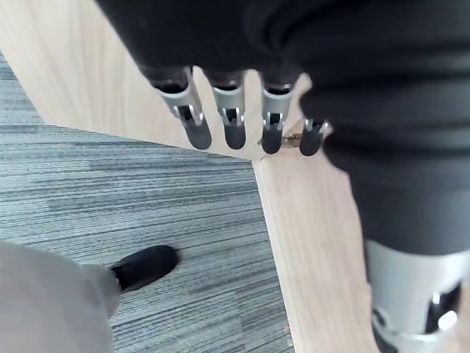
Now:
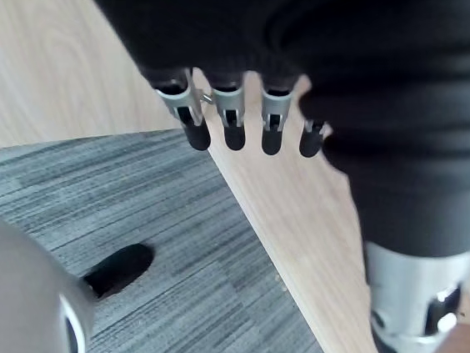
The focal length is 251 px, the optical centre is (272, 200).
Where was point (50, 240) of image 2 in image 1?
[95, 224]
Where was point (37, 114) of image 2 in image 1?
[136, 115]
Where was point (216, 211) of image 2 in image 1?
[247, 242]
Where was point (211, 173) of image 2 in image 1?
[253, 204]
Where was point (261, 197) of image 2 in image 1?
[295, 241]
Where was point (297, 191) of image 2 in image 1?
[330, 246]
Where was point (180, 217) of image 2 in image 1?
[214, 237]
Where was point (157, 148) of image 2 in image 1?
[215, 168]
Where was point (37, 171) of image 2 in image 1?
[107, 159]
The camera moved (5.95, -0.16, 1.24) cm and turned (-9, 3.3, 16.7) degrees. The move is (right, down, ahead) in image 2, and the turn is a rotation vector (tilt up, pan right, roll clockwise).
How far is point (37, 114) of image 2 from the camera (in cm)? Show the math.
Same point in image 1: (136, 115)
Lens distortion: small
Without the rotation = (136, 115) rotated by (9, -3.3, -16.7) degrees = (82, 115)
Shift in x = 82 - 37 = 45 px
Pixels from centre = 82 - 272 = -190 px
Depth = (focal length × move right - pixels from centre × move ahead) / shift = (251 × 5.95 - (-190) × 1.24) / 45 = (1493.45 - (-235.6)) / 45 = 1729.05 / 45 = 38.4 cm
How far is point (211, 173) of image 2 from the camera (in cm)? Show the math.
Same point in image 1: (253, 204)
Lens distortion: small
Without the rotation = (253, 204) rotated by (9, -3.3, -16.7) degrees = (235, 172)
Shift in x = 235 - 211 = 24 px
Pixels from centre = 235 - 272 = -37 px
Depth = (focal length × move right - pixels from centre × move ahead) / shift = (251 × 5.95 - (-37) × 1.24) / 24 = (1493.45 - (-45.88)) / 24 = 1539.33 / 24 = 64.1 cm
